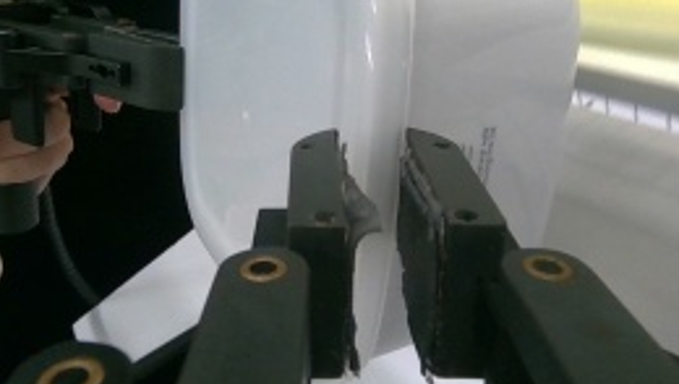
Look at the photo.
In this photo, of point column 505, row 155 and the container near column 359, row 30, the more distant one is point column 505, row 155.
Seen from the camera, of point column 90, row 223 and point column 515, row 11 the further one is point column 90, row 223.
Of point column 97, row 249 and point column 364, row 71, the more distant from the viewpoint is point column 97, row 249.
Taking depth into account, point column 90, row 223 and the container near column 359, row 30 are 122.8 cm apart.
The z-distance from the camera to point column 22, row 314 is 127.8 cm.
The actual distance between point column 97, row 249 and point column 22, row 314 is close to 24.1 cm.
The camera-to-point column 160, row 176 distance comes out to 125.1 cm.
